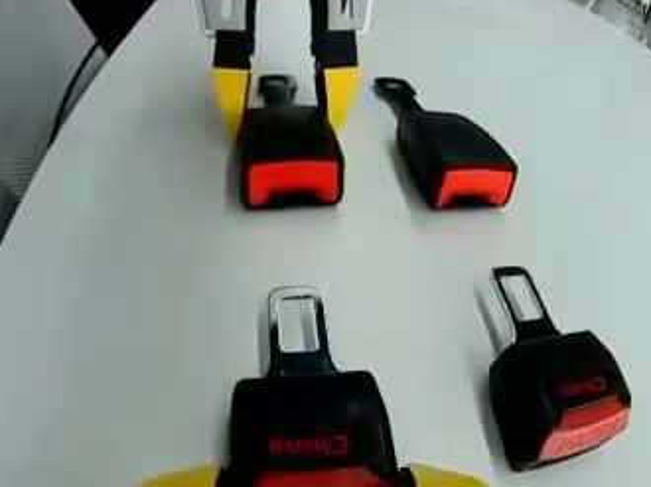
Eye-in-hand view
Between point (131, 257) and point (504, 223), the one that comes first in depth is point (131, 257).
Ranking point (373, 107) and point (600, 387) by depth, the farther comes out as point (373, 107).
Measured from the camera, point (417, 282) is 18.8 cm away.
